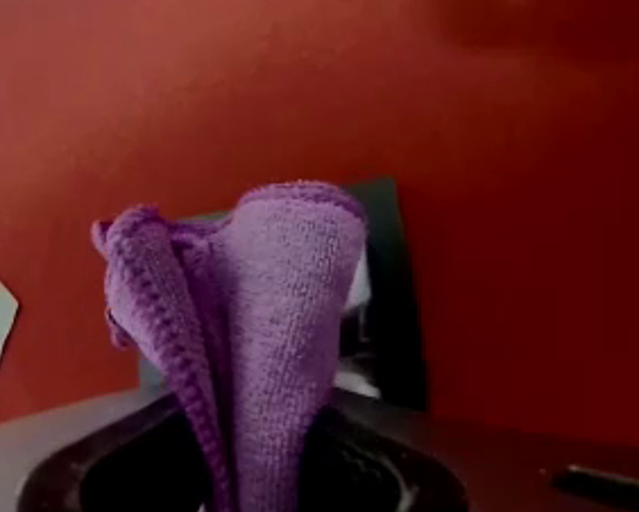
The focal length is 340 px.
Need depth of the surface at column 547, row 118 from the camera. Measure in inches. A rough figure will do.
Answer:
About 5 in
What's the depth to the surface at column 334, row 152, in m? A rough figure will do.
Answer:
About 0.15 m
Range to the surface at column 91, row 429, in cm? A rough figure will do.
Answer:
About 6 cm
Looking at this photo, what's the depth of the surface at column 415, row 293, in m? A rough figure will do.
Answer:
About 0.13 m
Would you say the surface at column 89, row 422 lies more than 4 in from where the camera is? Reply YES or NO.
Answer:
NO
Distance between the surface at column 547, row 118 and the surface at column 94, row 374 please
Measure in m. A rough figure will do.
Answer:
About 0.25 m
